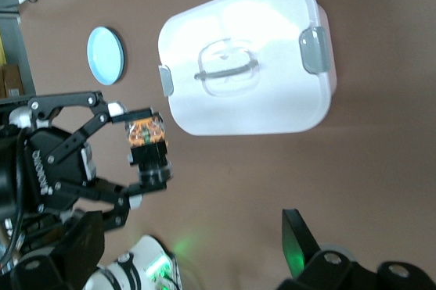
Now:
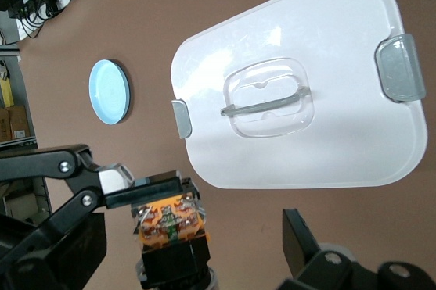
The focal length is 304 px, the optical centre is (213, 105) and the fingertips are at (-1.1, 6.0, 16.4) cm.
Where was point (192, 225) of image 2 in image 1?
[157, 134]
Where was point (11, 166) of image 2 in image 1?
[63, 99]
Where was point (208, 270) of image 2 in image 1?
[166, 159]
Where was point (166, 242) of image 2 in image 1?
[143, 143]
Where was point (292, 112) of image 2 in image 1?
[245, 78]
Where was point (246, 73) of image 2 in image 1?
[215, 47]
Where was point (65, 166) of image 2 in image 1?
[90, 100]
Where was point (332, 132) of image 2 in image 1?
[270, 94]
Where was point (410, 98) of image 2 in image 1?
[319, 71]
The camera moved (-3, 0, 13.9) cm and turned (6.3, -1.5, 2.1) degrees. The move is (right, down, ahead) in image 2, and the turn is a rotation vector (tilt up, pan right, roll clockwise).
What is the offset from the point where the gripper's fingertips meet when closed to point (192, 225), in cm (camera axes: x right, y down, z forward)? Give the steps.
Same point in image 1: (157, 134)
Lens distortion: small
Corrected for the turn = (157, 134) rotated by (-6.3, 1.5, -2.1) degrees = (166, 170)
Parallax in y = 170 - 225 = -55 px
Pixels from centre = 170 - 105 = 65 px
Depth = (focal length * move down - pixels from centre * move ahead) / parallax = (304 * 0 - 65 * 13.9) / (-55) = (0 - 903.5) / (-55) = -903.5 / (-55) = 16.4 cm
Right of the camera = (x - centre x) * depth / focal length = (192 - 213) * 16.4 / 304 = -1.1 cm
Down from the camera = (y - centre y) * depth / focal length = (225 - 105) * 16.4 / 304 = 6.5 cm
Offset = (right, down, depth) - fingertips = (-1.1, 6.5, 16.4) - (-1.1, 6.0, 16.4) = (0.0, 0.5, 0.0) cm
Would closing now pinch that exact spot? yes
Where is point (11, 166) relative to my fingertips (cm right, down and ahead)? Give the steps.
Same point in image 1: (63, 99)
Lens distortion: small
Corrected for the turn = (63, 99) rotated by (-6.3, 1.5, -2.1) degrees = (73, 138)
Parallax in x = 73 - 11 = 62 px
Pixels from centre = 73 - 213 = -140 px
Depth = (focal length * move right - pixels from centre * move ahead) / parallax = (304 * (-3) - (-140) * 13.9) / 62 = (-912 - (-1946)) / 62 = 1034 / 62 = 16.7 cm
Right of the camera = (x - centre x) * depth / focal length = (11 - 213) * 16.7 / 304 = -11.1 cm
Down from the camera = (y - centre y) * depth / focal length = (166 - 105) * 16.7 / 304 = 3.4 cm
Offset = (right, down, depth) - fingertips = (-11.1, 3.4, 16.7) - (-1.1, 6.0, 16.4) = (-10.0, -2.6, 0.3) cm
Would closing now pinch that exact spot? no
